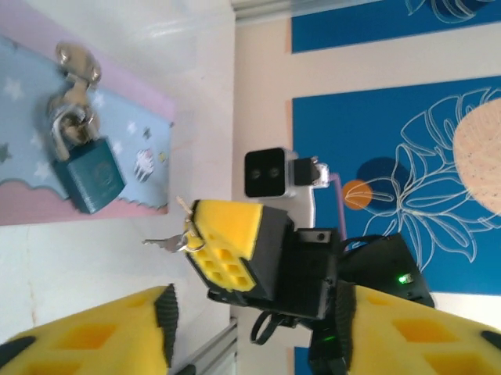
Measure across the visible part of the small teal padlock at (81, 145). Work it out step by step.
Actual span ≈ 6.6 cm
Opposite edges: (60, 43), (96, 211)
Span in pixels = sqrt((96 - 60)^2 + (211 - 43)^2) = 172 px
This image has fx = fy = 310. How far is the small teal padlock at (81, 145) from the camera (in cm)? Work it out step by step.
Distance from the camera = focal length * actual span / span in pixels = 310 * 6.6 / 172 = 11.9 cm
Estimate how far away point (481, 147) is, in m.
0.585
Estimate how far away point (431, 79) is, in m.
0.630
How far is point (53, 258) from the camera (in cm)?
25.3
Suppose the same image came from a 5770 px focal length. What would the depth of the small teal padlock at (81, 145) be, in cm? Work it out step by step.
Distance from the camera = focal length * actual span / span in pixels = 5770 * 6.6 / 172 = 221.4 cm
